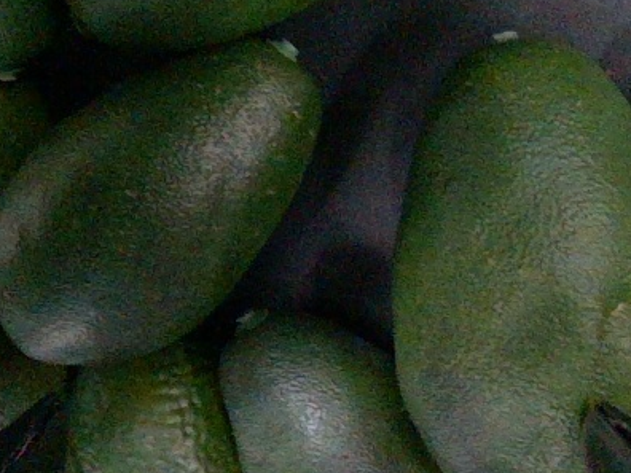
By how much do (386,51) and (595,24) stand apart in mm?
40

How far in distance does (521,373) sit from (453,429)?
0.68 inches

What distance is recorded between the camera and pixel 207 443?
14.9 cm

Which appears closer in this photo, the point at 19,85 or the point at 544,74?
the point at 544,74

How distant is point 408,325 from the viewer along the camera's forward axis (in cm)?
11.1

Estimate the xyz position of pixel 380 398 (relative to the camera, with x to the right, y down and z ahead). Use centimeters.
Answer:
(1.3, 3.4, 13.0)

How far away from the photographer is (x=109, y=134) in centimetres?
11.9

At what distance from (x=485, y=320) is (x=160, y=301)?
63mm

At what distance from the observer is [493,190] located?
0.099 m

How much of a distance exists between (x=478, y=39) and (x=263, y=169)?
0.051 m

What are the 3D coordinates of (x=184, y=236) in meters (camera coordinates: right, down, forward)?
(-0.025, 0.000, 0.120)

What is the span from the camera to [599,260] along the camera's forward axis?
0.097 meters

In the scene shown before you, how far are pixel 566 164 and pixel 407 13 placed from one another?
54 mm

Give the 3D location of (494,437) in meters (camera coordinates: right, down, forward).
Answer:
(0.030, 0.034, 0.106)

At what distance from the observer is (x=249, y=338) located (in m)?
0.137

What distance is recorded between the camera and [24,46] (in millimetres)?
127

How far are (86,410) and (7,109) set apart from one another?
7.5cm

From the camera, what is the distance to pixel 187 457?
147 mm

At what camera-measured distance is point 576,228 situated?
97mm

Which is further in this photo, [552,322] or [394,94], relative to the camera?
[394,94]

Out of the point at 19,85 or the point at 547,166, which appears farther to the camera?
the point at 19,85
